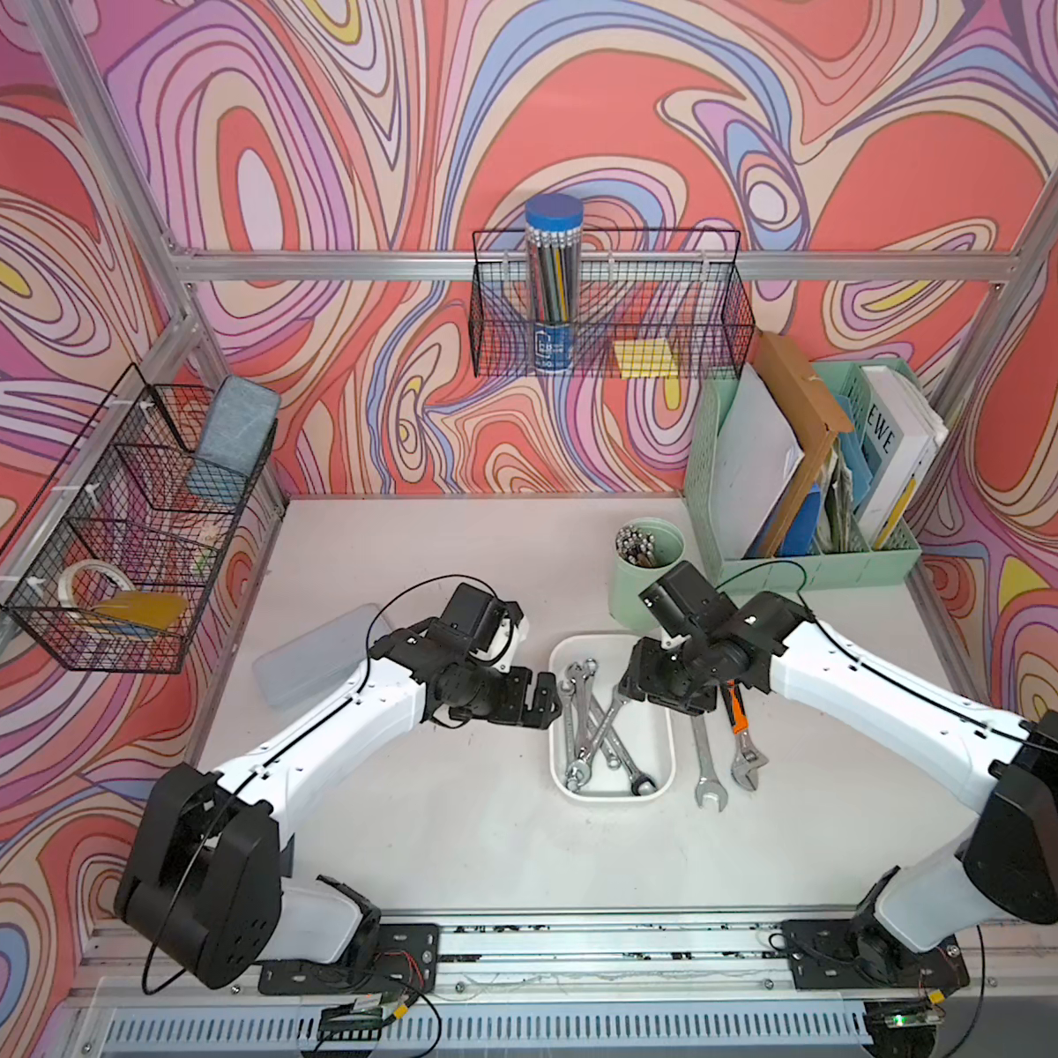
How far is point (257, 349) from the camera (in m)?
1.022
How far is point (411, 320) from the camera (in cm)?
99.8
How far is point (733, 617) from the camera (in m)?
0.609
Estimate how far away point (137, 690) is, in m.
0.864
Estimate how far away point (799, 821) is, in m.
0.854
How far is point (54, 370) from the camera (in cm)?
71.7
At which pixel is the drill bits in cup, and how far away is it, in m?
(637, 547), 0.930 m
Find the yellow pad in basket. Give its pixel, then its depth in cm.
(154, 609), 68.5 cm
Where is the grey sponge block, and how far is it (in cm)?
(239, 435), 82.6 cm
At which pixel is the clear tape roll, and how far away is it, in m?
(84, 585), 0.719 m
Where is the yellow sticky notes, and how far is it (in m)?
(657, 355), 0.929 m
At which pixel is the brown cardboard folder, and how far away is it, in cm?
(812, 411), 86.5 cm
